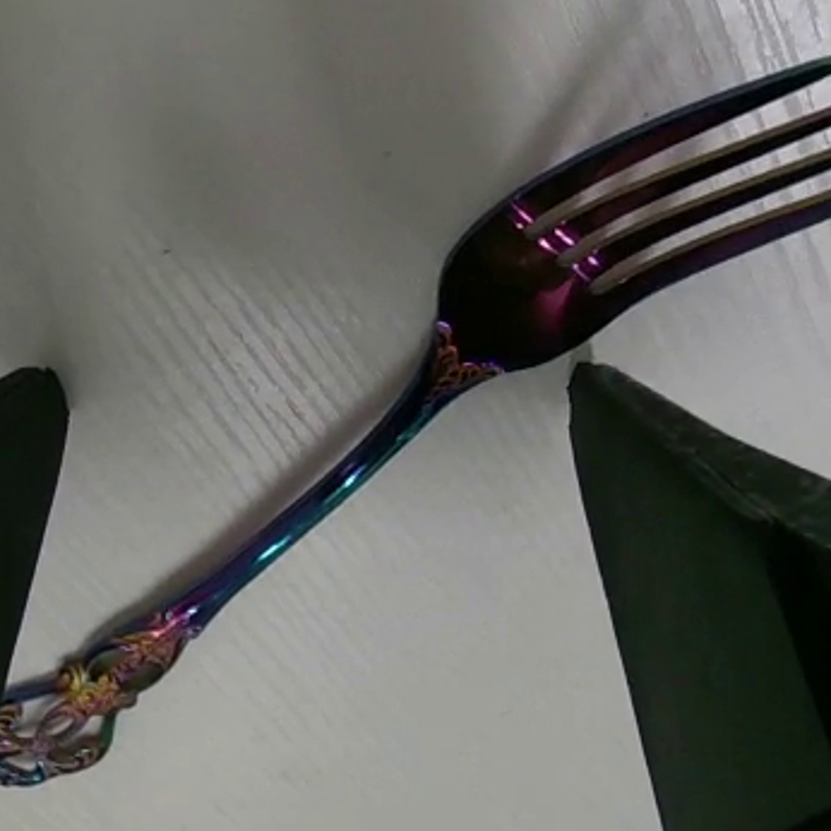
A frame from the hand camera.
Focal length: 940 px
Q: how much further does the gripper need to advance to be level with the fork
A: 0.6 cm
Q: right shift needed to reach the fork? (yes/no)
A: yes
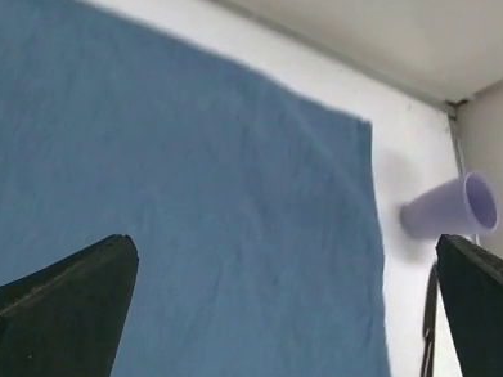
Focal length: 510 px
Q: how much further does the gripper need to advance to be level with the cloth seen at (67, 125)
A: 20.3 cm
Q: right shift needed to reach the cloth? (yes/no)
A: no
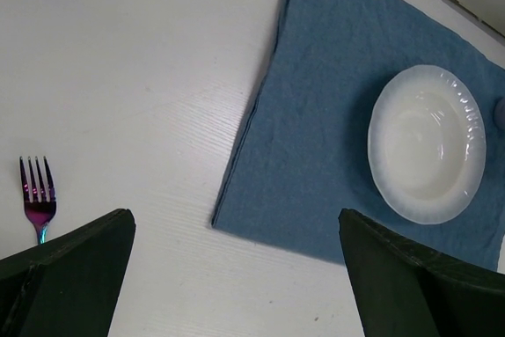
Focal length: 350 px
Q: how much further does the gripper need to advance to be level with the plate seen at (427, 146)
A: 25.5 cm
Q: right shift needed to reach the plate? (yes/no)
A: yes
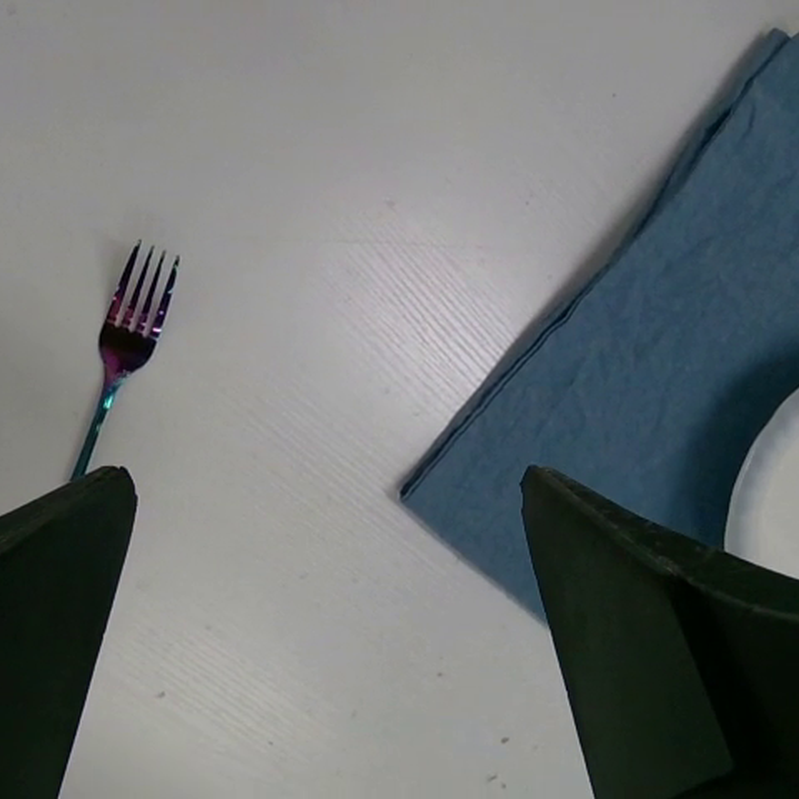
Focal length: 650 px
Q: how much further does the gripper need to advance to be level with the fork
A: 14.6 cm
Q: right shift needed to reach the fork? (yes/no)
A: no
